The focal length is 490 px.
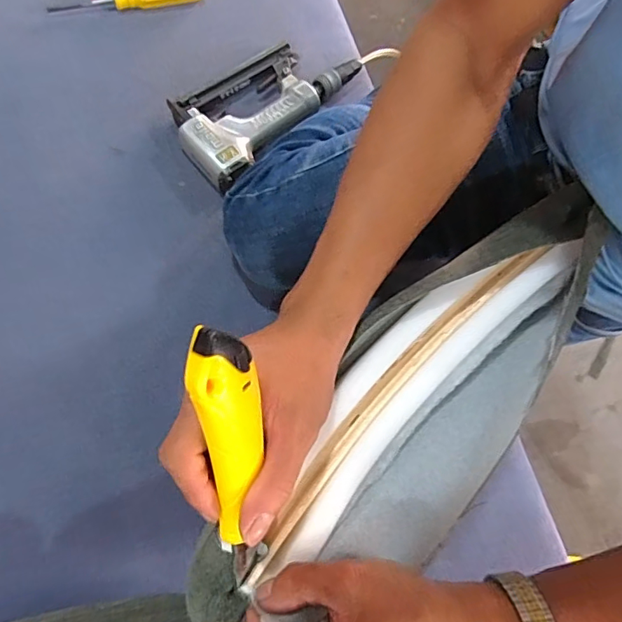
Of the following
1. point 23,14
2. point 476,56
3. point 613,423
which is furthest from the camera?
point 613,423

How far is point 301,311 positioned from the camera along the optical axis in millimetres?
302

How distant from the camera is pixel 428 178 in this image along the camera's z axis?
0.317 m

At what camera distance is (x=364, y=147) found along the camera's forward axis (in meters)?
0.326

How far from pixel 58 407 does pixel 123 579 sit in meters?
0.170

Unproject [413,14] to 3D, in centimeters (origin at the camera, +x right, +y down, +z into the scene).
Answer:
(32.5, -97.9, 161.7)

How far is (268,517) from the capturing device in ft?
0.823

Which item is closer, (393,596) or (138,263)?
(393,596)

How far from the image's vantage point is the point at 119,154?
56.4 cm

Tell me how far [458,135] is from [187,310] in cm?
32.8

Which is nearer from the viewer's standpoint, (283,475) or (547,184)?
(283,475)

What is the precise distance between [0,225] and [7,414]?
0.206 m

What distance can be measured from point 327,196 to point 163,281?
0.205 m

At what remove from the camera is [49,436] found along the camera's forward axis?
1.531 feet

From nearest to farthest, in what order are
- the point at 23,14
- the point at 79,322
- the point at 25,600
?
the point at 25,600
the point at 79,322
the point at 23,14

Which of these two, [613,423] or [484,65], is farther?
[613,423]

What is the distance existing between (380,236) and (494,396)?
0.136 m

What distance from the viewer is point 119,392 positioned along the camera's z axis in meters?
0.493

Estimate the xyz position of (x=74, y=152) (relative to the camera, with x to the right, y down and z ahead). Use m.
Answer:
(-0.285, -0.190, 0.556)

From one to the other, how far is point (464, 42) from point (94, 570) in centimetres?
50.8

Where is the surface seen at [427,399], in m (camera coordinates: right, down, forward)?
(0.074, 0.057, 0.335)

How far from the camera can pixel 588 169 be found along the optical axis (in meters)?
0.336

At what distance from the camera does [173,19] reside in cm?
62.5
